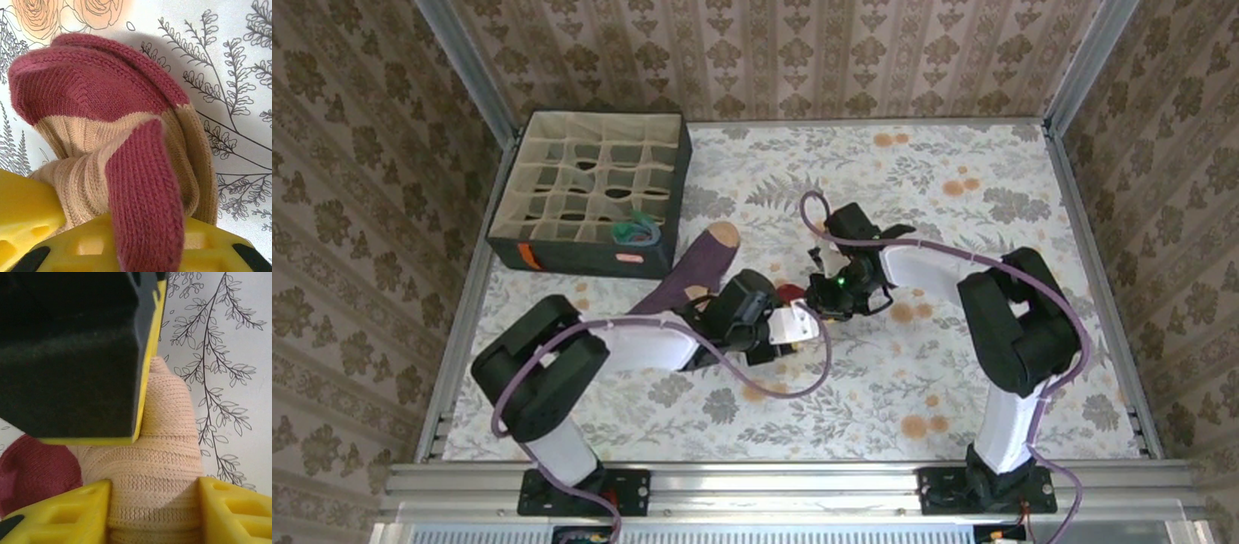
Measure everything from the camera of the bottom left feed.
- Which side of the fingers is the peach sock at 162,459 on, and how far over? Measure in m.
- Right: 0.003 m
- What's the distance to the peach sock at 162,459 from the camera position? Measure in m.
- 0.084 m
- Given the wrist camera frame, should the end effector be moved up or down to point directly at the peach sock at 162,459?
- Up
